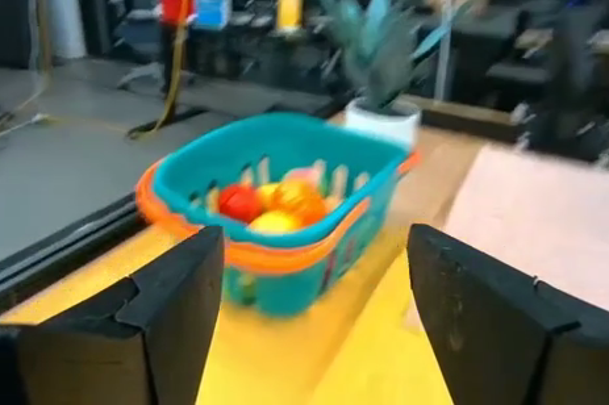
The red toy tomato at (238, 203) lies roughly 277mm from the fingertips.
